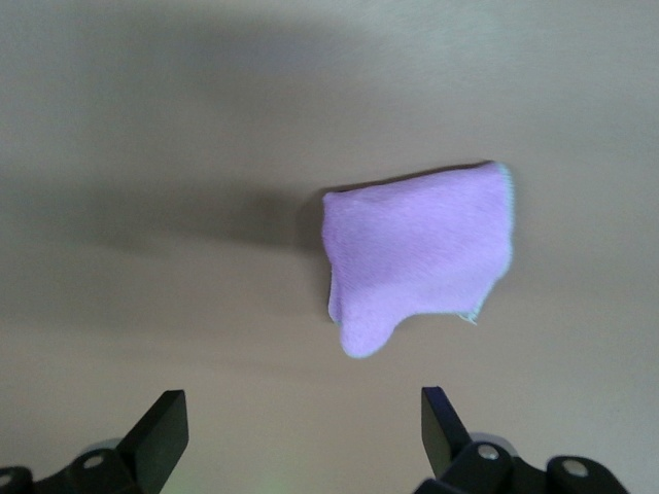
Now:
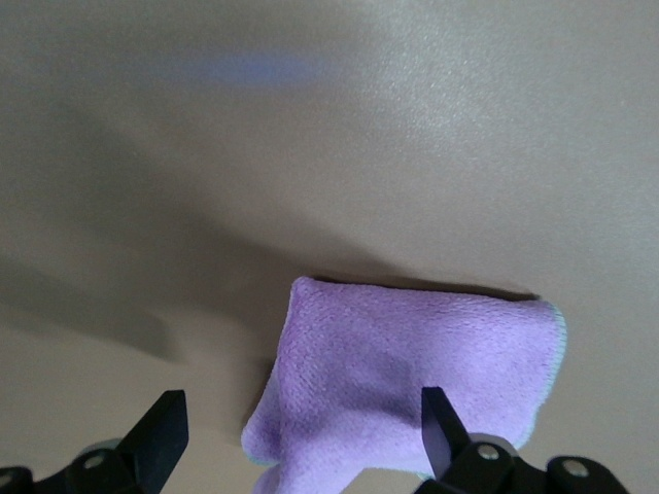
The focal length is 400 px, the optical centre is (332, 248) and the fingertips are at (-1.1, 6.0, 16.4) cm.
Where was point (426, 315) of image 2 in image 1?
[407, 191]
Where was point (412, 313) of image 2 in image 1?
[398, 193]
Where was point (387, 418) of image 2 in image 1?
[402, 260]
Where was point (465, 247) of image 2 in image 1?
[427, 143]
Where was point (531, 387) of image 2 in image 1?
[497, 220]
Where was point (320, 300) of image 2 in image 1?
[337, 201]
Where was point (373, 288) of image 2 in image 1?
[371, 187]
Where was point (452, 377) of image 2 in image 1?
[436, 225]
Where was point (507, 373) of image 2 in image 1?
[475, 215]
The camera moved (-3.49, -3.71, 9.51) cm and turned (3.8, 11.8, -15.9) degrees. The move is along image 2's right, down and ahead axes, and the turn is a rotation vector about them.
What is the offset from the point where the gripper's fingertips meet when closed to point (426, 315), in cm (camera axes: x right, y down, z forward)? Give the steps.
In image 1: (407, 191)
Lens distortion: small
Corrected for the turn = (407, 191) rotated by (-3.8, -11.8, 15.9) degrees = (333, 229)
Disparity in x = 333 - 426 = -93 px
Pixels from centre = 333 - 332 = 1 px
Depth = (focal length * move right - pixels from centre * move ahead) / disparity = (400 * (-3.49) - 1 * 9.51) / (-93) = (-1396 - 9.51) / (-93) = -1405.51 / (-93) = 15.1 cm
Right of the camera = (x - centre x) * depth / focal length = (426 - 332) * 15.1 / 400 = 3.5 cm
Down from the camera = (y - centre y) * depth / focal length = (315 - 248) * 15.1 / 400 = 2.5 cm
Offset = (right, down, depth) - fingertips = (3.5, 2.5, 15.1) - (-1.1, 6.0, 16.4) = (4.6, -3.5, -1.3) cm
If I closed now, would that point be between the fingertips? no
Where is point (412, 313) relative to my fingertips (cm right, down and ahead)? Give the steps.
In image 1: (398, 193)
Lens distortion: small
Corrected for the turn = (398, 193) rotated by (-3.8, -11.8, 15.9) degrees = (325, 229)
Disparity in x = 325 - 412 = -87 px
Pixels from centre = 325 - 332 = -7 px
Depth = (focal length * move right - pixels from centre * move ahead) / disparity = (400 * (-3.49) - (-7) * 9.51) / (-87) = (-1396 - (-66.57)) / (-87) = -1329.43 / (-87) = 15.3 cm
Right of the camera = (x - centre x) * depth / focal length = (412 - 332) * 15.3 / 400 = 3.1 cm
Down from the camera = (y - centre y) * depth / focal length = (313 - 248) * 15.3 / 400 = 2.5 cm
Offset = (right, down, depth) - fingertips = (3.1, 2.5, 15.3) - (-1.1, 6.0, 16.4) = (4.2, -3.5, -1.1) cm
If I closed now, would that point be between the fingertips? no
